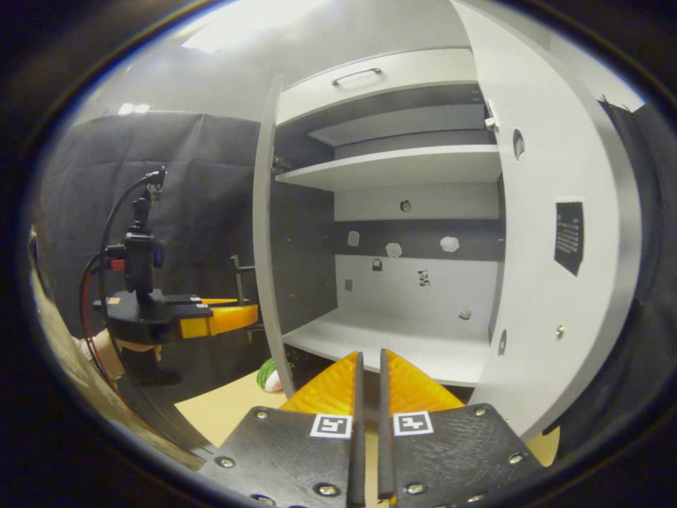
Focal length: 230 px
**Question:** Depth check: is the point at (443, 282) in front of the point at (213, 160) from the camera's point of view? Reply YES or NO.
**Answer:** YES

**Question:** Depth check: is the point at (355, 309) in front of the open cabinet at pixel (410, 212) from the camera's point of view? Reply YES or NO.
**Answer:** NO

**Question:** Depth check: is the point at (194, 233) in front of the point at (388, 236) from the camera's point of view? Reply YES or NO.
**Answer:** NO

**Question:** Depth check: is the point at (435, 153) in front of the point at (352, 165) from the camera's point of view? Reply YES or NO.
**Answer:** YES

